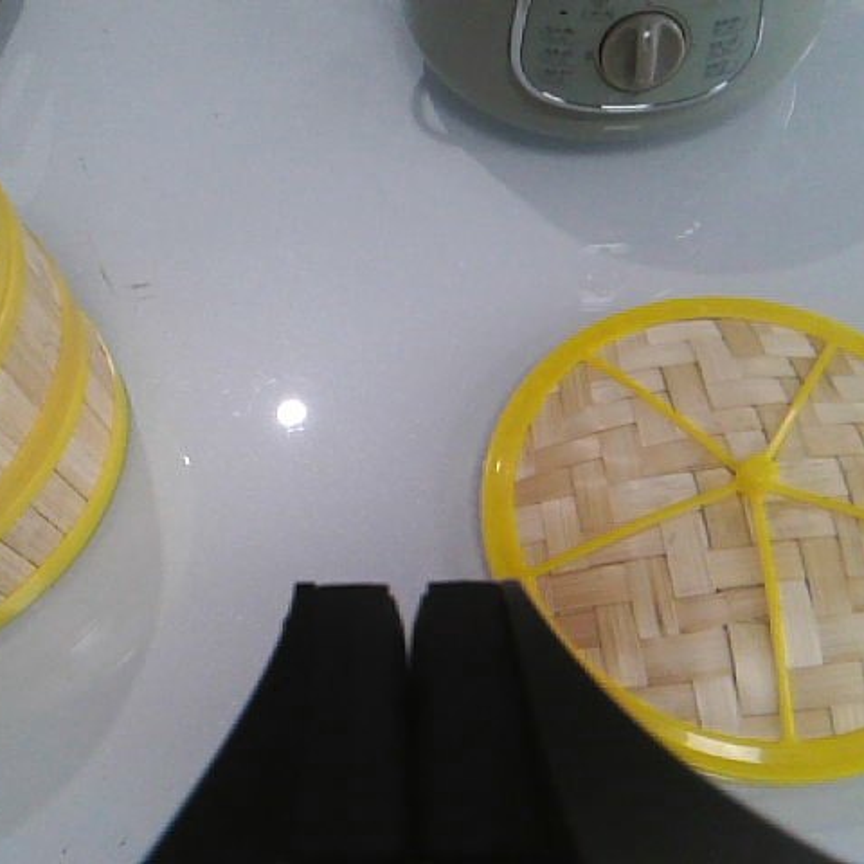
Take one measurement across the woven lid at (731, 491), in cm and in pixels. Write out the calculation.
Actual size: about 21.8 cm
Edge pixels: (731, 299), (731, 774)
Apparent size = 774 - 299 = 475 px
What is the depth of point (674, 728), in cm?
33.8
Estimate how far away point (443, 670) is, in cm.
10.1
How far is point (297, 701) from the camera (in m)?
0.092
